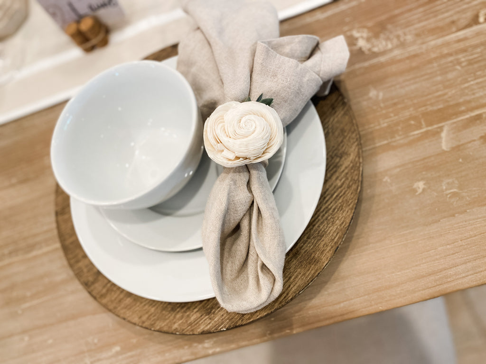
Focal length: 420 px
how wide the cork stopper at (94, 31) is (cm)? Format: JSON
=> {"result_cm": 3}
Could you tell me how long the cork stopper at (94, 31) is in the real world (cm)? Format: JSON
=> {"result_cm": 4}
How about the round wooden charger at (296, 258), does it exceed 40 centimeters across? Format: JSON
=> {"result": false}
